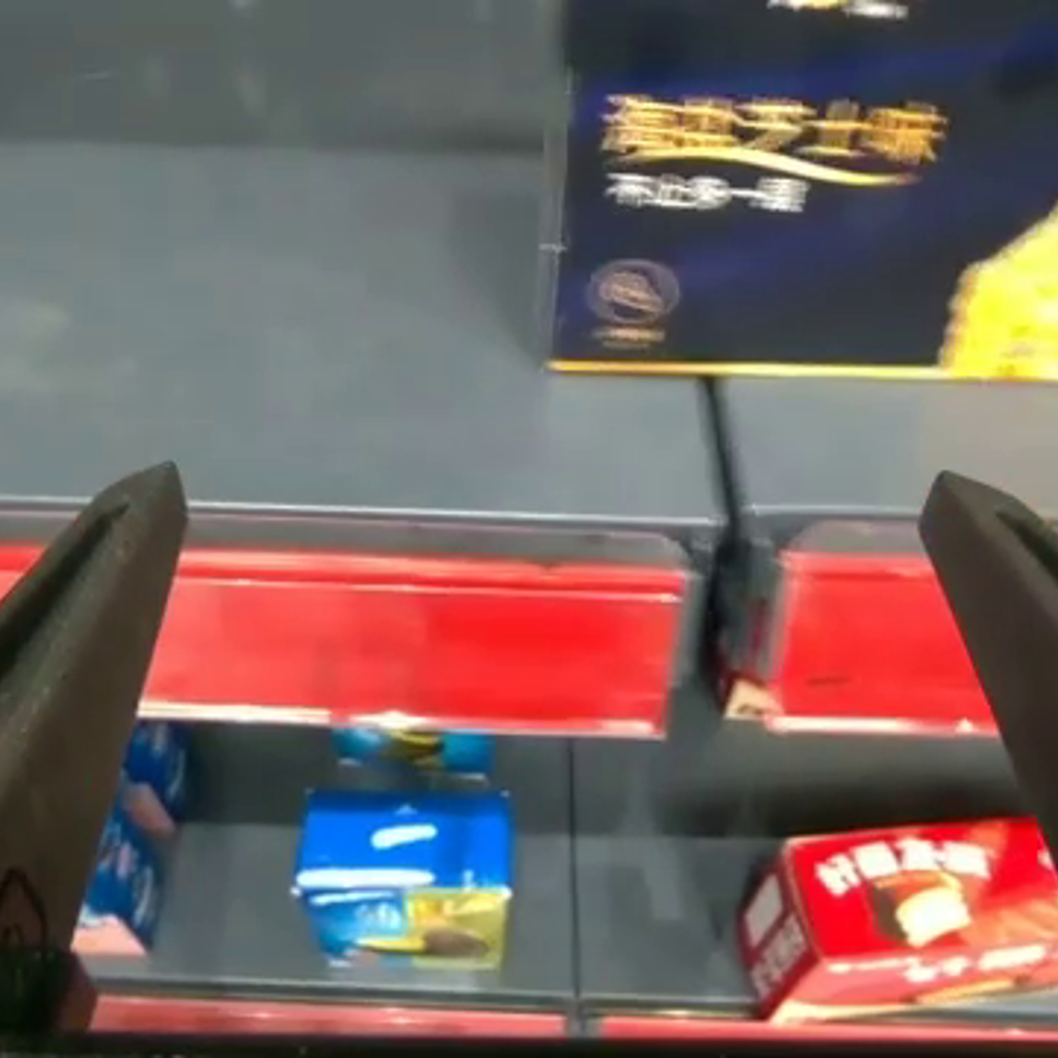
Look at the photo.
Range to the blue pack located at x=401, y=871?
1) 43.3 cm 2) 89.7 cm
1)
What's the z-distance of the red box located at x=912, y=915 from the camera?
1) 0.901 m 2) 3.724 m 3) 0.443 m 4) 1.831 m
3)
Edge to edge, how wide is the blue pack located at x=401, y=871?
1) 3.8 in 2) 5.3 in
1)
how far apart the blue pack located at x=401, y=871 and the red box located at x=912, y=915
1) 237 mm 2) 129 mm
1)
